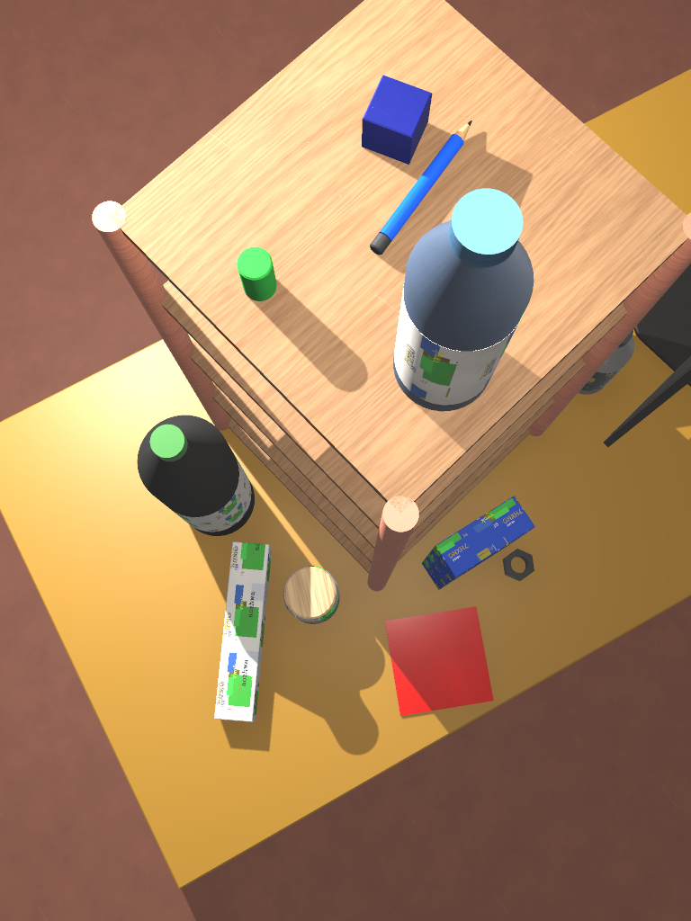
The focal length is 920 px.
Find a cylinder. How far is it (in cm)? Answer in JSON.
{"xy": [256, 273], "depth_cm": 54.7}
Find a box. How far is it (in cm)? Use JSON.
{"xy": [243, 632], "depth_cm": 102.9}
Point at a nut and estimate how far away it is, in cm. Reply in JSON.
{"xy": [524, 558], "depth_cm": 106.9}
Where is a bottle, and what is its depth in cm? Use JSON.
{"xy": [196, 475], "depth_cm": 83.9}
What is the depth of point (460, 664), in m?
1.055
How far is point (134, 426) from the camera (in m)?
1.120
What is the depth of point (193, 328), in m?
0.717
